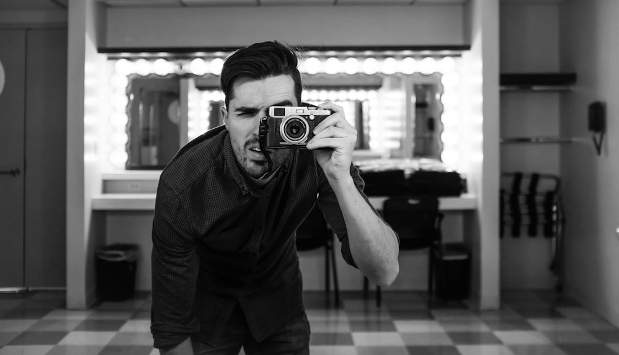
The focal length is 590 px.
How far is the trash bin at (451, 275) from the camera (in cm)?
409.8
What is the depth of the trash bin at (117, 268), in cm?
412.5
